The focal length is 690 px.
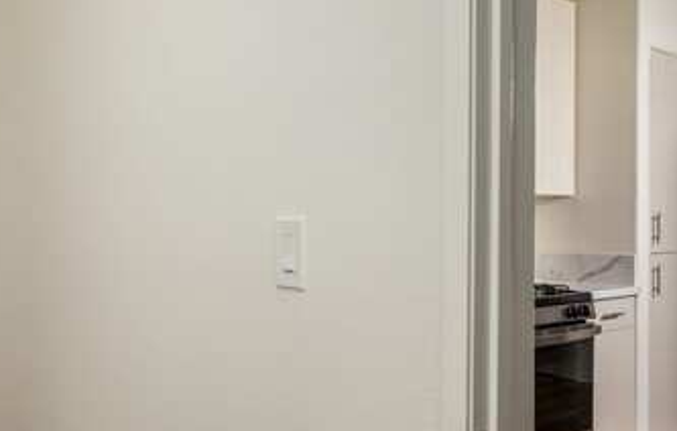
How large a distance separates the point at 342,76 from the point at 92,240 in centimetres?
128

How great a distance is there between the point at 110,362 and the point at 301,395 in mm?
975

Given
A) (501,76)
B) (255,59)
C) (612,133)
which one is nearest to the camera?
(501,76)

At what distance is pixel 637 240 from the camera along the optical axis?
147 inches

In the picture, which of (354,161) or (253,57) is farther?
(253,57)

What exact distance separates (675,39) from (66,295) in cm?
349

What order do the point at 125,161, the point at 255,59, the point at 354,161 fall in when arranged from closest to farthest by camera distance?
the point at 354,161, the point at 255,59, the point at 125,161

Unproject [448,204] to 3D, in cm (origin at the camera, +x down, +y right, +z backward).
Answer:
(-2, 14, -93)

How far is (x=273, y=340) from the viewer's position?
1.30 m

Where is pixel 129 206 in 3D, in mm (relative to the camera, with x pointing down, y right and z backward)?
(-26, -577, -1848)

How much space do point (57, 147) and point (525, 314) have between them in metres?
1.92

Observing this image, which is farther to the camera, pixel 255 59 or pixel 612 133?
pixel 612 133

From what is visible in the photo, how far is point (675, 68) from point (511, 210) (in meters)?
3.61

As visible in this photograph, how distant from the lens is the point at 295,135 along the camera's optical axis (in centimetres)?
123

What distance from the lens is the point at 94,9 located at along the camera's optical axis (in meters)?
2.06

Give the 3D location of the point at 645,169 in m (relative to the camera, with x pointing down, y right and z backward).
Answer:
(-0.24, 1.58, -3.75)

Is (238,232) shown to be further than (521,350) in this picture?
Yes

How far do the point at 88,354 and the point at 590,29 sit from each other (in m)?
3.17

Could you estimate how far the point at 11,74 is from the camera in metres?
2.94

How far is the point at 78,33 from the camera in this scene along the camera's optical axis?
2.19 m

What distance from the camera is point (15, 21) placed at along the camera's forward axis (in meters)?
2.89

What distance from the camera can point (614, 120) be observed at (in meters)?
3.78

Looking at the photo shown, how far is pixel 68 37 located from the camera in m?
2.27
